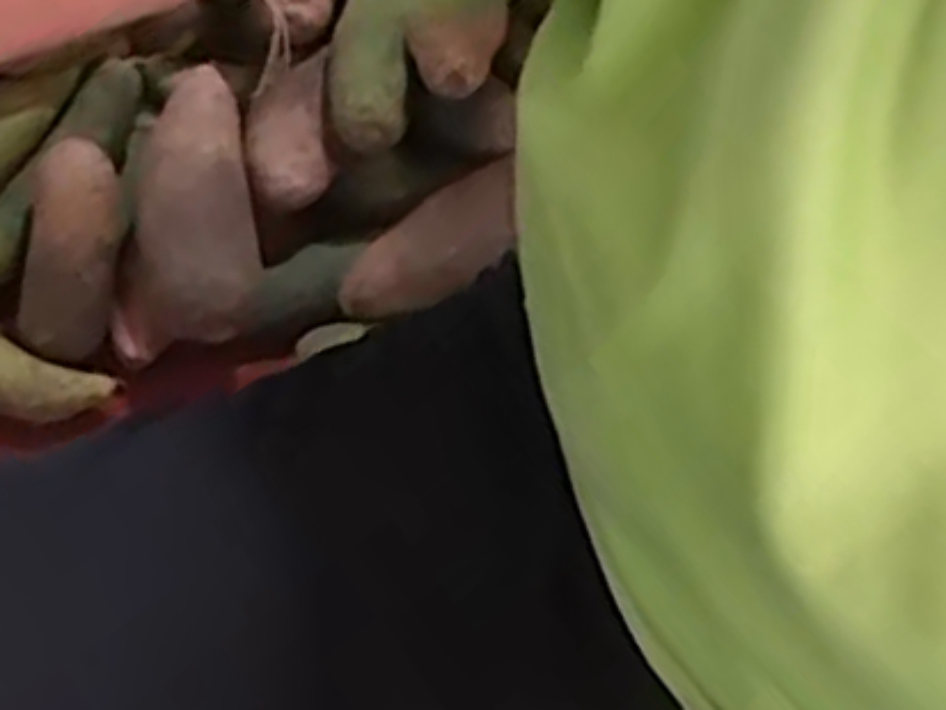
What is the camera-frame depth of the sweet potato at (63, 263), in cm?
83.8
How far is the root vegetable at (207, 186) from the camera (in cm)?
85.4
